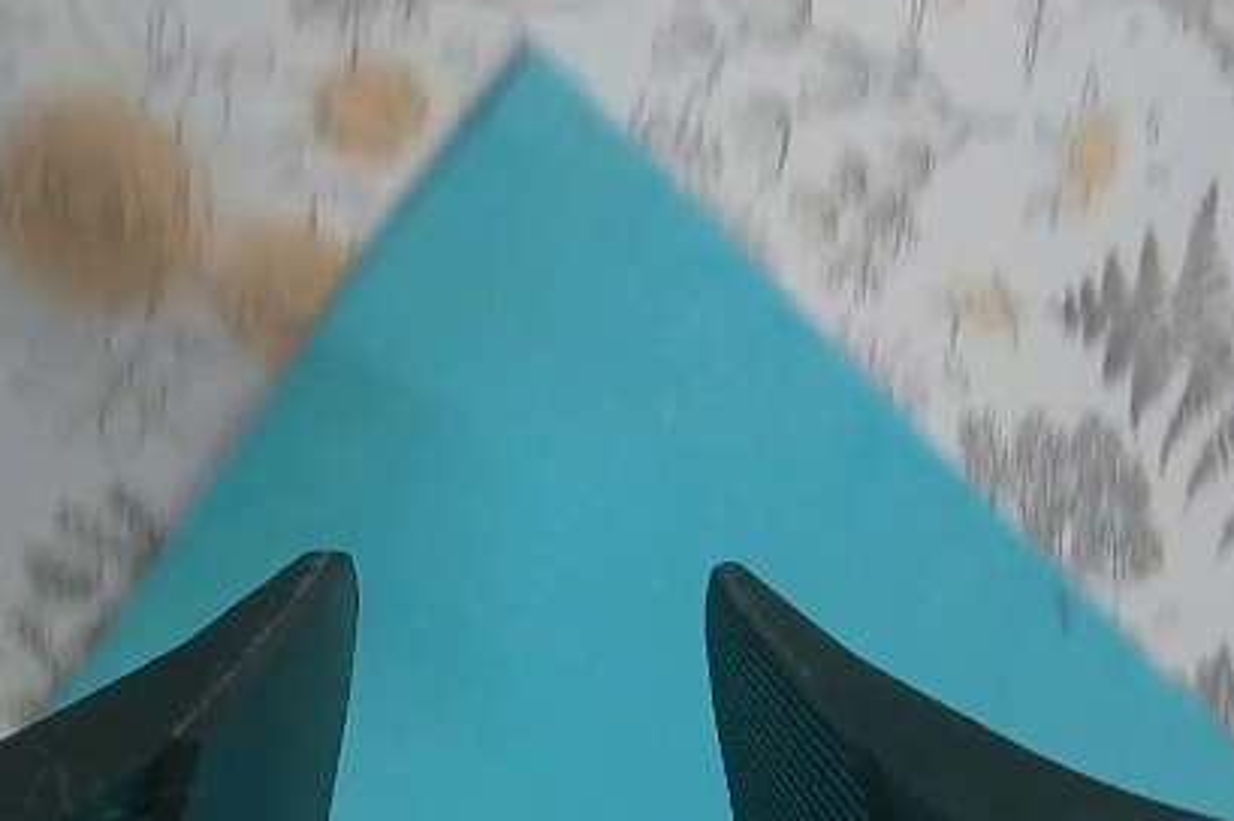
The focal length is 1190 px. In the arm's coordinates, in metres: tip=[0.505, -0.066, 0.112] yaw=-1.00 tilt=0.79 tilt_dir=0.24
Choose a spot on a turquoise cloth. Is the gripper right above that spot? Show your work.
Turquoise cloth: pixel (559, 405)
Spot straight below the gripper: (381, 472)
Gap right in the image ≈ 0.037 m
Gap up in the image ≈ 0.013 m
Image right, in the arm's axes = (cos(yaw), sin(yaw)) = (cos(-1.00), sin(-1.00)) = (0.540, -0.841)
Image up, in the arm's axes = (-sin(yaw), cos(yaw)) = (0.841, 0.540)
Move = gap right × image right + gap up × image up = 0.037 × (0.540, -0.841) + 0.013 × (0.841, 0.540) = (0.031, -0.024) m
Goal = tip + move = (0.505, -0.066) + (0.031, -0.024) = (0.536, -0.090) m
Length of the move = √(0.031² + (-0.024)²) = 0.039 m
Lined up (within 0.02 m)? 0.039 ≥ 0.02, so no
